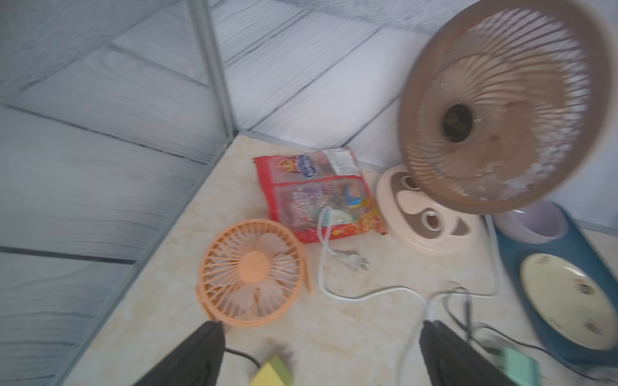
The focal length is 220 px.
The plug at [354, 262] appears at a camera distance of 37.2cm.
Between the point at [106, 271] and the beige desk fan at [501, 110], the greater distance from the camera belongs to the point at [106, 271].
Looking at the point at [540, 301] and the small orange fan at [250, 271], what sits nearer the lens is the small orange fan at [250, 271].
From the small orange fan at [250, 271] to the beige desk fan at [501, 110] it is 37.4cm.
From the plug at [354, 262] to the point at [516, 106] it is 29.6cm.
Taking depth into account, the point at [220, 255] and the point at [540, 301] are 52.5cm apart.
